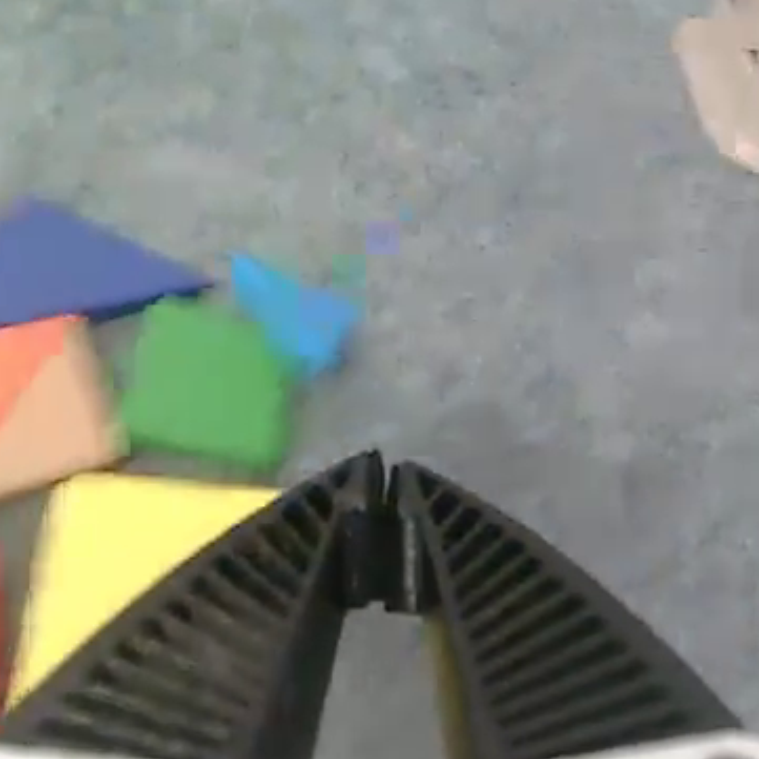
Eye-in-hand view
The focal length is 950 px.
**Question:** If one arm comes in from the left edge of the photo and another from the right, which arm is nearer to the green square near (207, 383), left or right?
**Answer:** Left

**Question:** If a detector's box slid from the blue triangle near (47, 265) onto the green square near (207, 383) by mistake, did it slide left or right?
**Answer:** Right

**Question:** In top-left-origin pixel coordinates, would checking whether the y of the green square near (207, 383) is below the y of the blue triangle near (47, 265) numerically return true?
**Answer:** No

**Question:** Where would the blue triangle near (47, 265) land, top or bottom, once the image is given a quarter-turn counterclockwise?
**Answer:** Bottom

